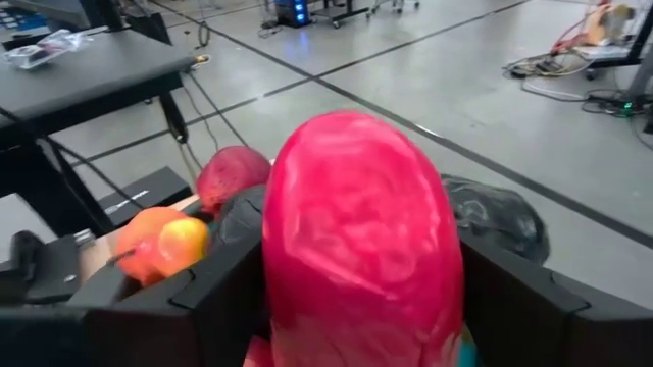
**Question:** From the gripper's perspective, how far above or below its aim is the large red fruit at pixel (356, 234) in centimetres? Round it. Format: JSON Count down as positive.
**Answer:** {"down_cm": -2}

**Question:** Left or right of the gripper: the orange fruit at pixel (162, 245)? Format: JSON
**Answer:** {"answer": "left"}

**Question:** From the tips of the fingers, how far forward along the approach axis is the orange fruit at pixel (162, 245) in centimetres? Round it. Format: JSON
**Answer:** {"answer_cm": 4}

